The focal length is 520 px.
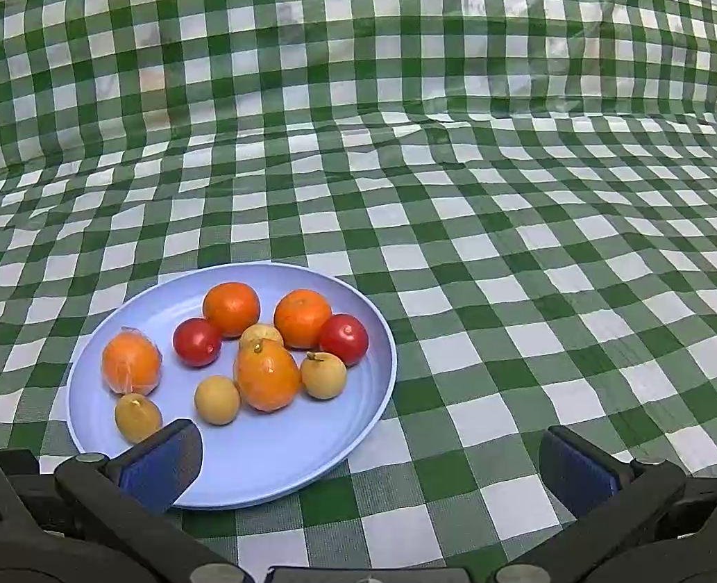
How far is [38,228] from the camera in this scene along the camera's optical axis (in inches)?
18.49

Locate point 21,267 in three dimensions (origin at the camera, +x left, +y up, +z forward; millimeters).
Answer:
(324, 24, 422)

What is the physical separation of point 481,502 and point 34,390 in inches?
11.52

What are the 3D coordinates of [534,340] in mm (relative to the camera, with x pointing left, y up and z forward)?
(-118, -32, 333)

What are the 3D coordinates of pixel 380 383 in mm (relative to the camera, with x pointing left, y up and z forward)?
(-12, -51, 285)

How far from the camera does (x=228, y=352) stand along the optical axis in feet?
1.071

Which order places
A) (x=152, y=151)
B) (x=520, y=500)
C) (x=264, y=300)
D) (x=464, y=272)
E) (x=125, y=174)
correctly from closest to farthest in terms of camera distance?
(x=520, y=500), (x=264, y=300), (x=464, y=272), (x=125, y=174), (x=152, y=151)

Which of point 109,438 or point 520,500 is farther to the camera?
point 109,438

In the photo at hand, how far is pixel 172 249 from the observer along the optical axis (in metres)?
0.431

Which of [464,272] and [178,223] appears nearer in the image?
[464,272]

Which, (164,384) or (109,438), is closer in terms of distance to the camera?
(109,438)

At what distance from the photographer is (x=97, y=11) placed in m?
0.523

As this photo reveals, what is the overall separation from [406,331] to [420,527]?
0.478 ft

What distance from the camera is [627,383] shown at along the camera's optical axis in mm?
296

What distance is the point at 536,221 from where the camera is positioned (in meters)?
0.447

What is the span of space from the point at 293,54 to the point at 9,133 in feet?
1.318

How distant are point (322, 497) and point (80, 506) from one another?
19.0 cm

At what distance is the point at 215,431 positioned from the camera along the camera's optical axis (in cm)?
27.7

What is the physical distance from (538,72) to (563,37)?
69 mm

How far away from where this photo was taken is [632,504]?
6.9cm

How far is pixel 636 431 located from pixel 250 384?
0.225 meters

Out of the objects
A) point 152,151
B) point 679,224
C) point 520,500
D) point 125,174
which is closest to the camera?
point 520,500

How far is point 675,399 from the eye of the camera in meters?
0.281
